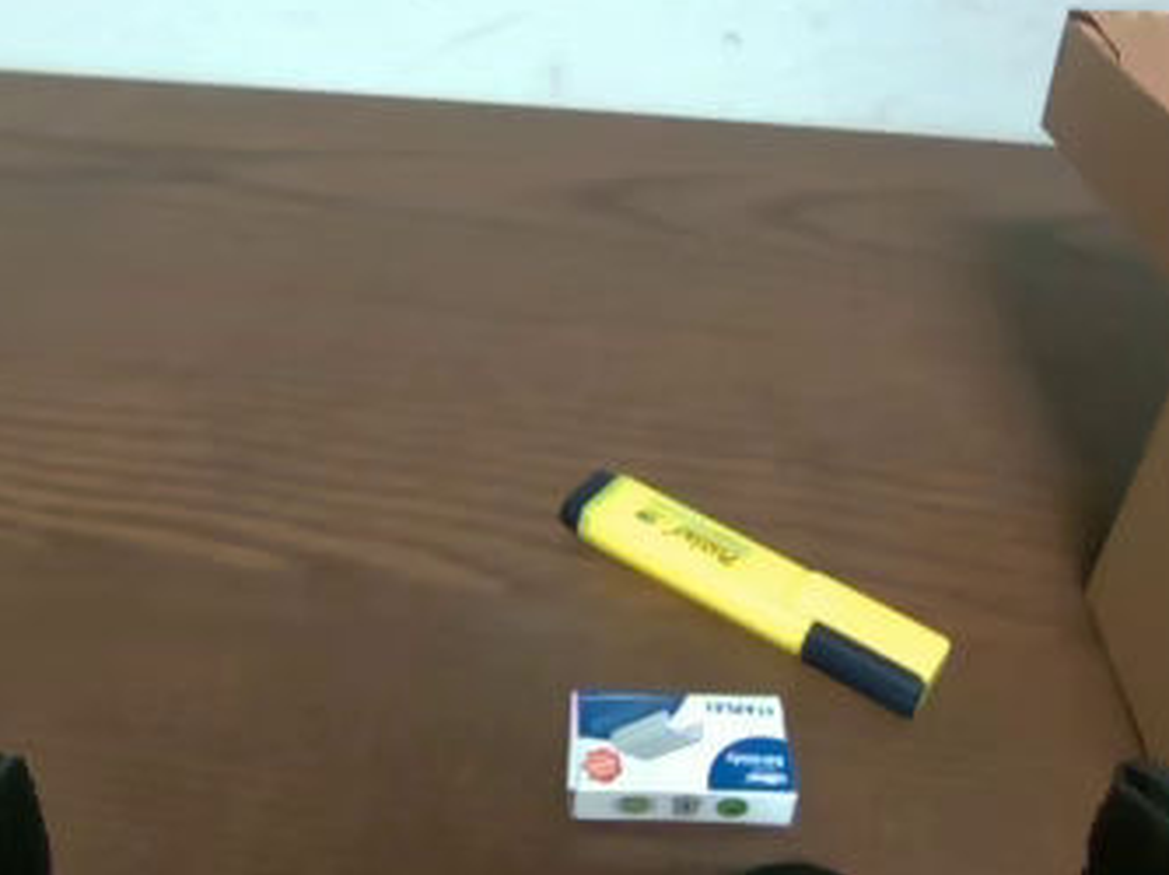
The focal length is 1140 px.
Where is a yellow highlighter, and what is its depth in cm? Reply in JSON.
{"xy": [817, 621], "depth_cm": 30.6}
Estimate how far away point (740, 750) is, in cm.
27.0
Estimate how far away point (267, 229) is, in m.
0.49
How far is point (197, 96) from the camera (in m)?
0.61
